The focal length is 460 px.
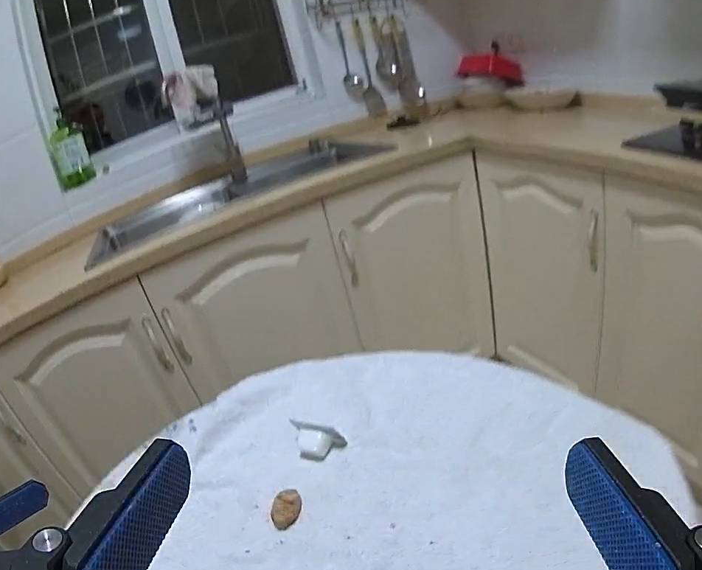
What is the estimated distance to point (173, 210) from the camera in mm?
1159

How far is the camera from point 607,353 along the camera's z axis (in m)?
0.904

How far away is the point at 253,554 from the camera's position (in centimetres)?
29.4

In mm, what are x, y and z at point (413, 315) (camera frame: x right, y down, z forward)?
(158, 76, 1145)

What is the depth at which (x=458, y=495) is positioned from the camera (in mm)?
303

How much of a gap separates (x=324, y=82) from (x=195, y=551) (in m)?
1.424

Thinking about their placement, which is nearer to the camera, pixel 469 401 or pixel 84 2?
pixel 469 401

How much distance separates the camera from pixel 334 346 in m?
1.078

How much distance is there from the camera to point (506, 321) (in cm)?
122.5

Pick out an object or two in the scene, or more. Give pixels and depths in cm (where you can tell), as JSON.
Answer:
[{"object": "steel sink", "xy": [228, 194]}, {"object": "small brown nut-like scrap", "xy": [285, 507], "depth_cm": 31.8}]

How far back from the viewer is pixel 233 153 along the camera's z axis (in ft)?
4.032

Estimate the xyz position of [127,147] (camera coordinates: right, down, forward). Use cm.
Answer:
(-70.1, -43.4, 125.5)

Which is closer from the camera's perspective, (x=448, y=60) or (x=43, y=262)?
(x=43, y=262)

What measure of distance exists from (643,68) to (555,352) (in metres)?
0.865

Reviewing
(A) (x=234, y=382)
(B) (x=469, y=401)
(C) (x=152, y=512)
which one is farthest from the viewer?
(A) (x=234, y=382)

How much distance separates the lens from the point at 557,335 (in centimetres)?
105.5

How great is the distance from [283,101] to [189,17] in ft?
1.454

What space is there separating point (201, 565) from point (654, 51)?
145.0 cm
